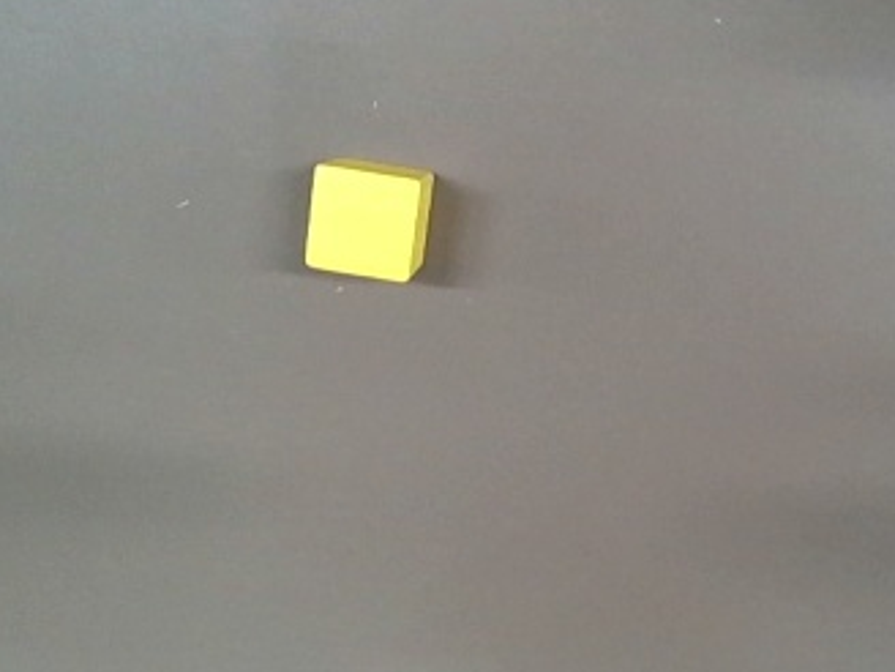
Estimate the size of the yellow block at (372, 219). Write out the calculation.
True span ≈ 5.4 cm
Opposite edges: (311, 212), (428, 227)
Span in the image = √((428 − 311)² + (227 − 212)²) = 118 px
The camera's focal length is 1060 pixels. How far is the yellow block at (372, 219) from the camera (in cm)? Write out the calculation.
Depth = focal length × true span / span in the image = 1060 × 5.4 / 118 = 48.5 cm
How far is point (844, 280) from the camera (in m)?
0.54
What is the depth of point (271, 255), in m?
0.55
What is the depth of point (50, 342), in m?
0.56
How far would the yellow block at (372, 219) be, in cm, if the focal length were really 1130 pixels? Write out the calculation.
Depth = focal length × true span / span in the image = 1130 × 5.4 / 118 = 51.7 cm
